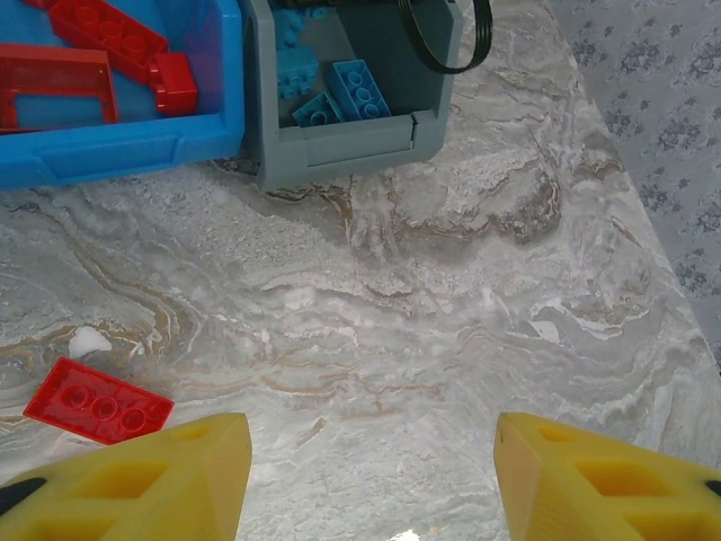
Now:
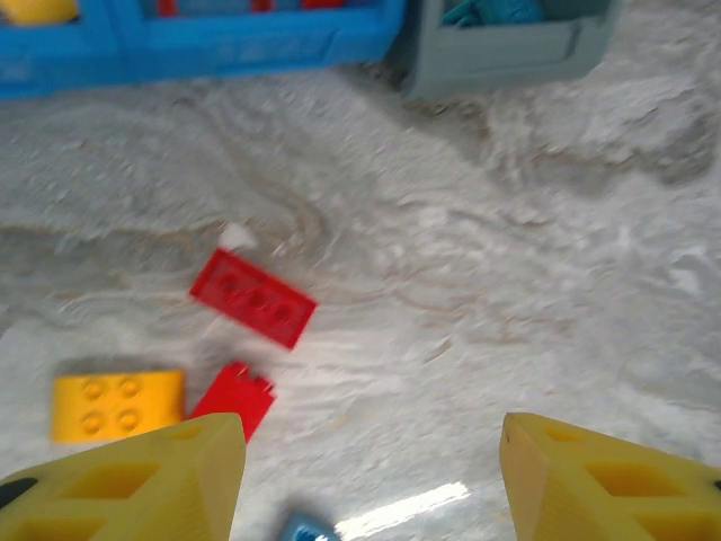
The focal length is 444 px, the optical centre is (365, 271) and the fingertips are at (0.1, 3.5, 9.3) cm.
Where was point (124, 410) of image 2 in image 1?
out of view
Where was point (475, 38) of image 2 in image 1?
[319, 136]
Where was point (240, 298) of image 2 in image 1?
[88, 407]
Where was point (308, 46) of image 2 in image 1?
[156, 150]
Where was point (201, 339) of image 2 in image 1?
[46, 457]
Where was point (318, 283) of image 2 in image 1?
[180, 379]
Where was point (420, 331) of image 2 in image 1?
[291, 415]
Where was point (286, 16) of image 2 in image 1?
[129, 126]
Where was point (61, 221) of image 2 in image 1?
out of view
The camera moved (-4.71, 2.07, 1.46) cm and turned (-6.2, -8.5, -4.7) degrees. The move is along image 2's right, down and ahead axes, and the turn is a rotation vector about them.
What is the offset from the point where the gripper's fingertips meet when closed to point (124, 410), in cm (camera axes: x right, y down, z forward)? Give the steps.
In image 1: out of view, so can't triangulate
Depth by eye ≈ 21.8 cm
Right of the camera ≈ -12.0 cm
Down from the camera ≈ 6.9 cm
From the fingertips = (right, down, depth) - fingertips = (-12.0, 6.9, 21.8) - (0.1, 3.5, 9.3) = (-12.1, 3.4, 12.5) cm
Would the fingertips close on that exact spot? no
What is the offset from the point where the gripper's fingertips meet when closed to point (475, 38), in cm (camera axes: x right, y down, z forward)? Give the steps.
In image 1: (319, 136)
Lens distortion: small
Corrected for the turn = (319, 136) rotated by (6.2, 8.5, 4.7) degrees = (398, 81)
Disparity in x = 398 - 475 = -77 px
Pixels from centre = 398 - 365 = 33 px
Depth = (focal length * move right - pixels from centre * move ahead) / disparity = (444 * (-4.71) - 33 * 1.46) / (-77) = (-2091.24 - 48.18) / (-77) = -2139.42 / (-77) = 27.8 cm
Right of the camera ≈ 7.0 cm
Down from the camera ≈ -14.7 cm
From the fingertips = (right, down, depth) - fingertips = (7.0, -14.7, 27.8) - (0.1, 3.5, 9.3) = (6.9, -18.2, 18.5) cm
Would the fingertips close on that exact spot? no
